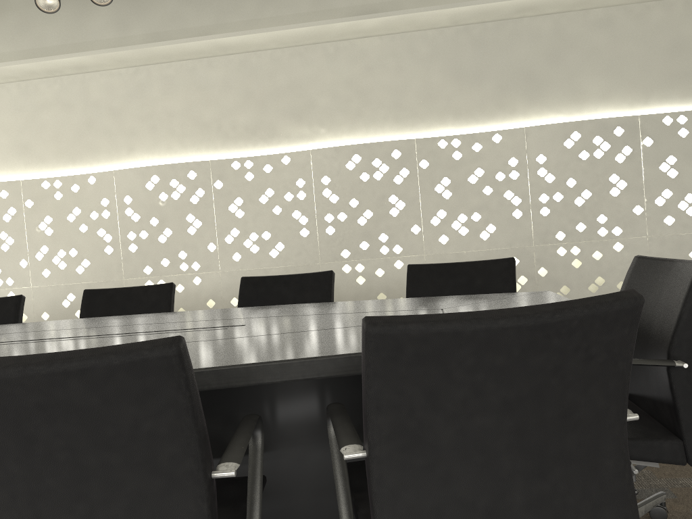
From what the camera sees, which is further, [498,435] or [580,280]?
[580,280]

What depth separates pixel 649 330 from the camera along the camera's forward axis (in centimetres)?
150

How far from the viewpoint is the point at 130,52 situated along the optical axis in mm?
3336

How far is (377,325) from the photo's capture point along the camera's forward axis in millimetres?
806

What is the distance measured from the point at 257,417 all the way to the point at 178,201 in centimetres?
265

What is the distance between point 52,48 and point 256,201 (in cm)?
159

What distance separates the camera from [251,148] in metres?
3.53

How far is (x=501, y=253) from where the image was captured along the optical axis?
330 cm

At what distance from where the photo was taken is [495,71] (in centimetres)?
335

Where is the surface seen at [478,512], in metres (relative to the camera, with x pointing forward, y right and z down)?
(0.87, 0.19, 0.37)

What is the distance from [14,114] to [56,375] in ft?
11.6

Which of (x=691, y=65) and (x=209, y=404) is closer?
(x=209, y=404)

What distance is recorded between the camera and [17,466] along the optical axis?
0.81m

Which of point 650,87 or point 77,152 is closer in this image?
point 650,87

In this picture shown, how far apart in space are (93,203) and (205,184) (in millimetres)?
705

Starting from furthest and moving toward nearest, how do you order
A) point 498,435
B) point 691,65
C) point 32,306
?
point 32,306
point 691,65
point 498,435

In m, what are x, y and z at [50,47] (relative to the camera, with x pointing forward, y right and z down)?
(3.65, -1.80, -1.29)

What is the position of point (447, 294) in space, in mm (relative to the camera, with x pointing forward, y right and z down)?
(2276, 386, 135)

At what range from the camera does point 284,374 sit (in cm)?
109

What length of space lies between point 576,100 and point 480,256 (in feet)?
3.32

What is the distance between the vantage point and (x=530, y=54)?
332cm

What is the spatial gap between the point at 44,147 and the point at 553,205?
304 cm

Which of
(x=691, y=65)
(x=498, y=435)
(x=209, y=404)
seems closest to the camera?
(x=498, y=435)
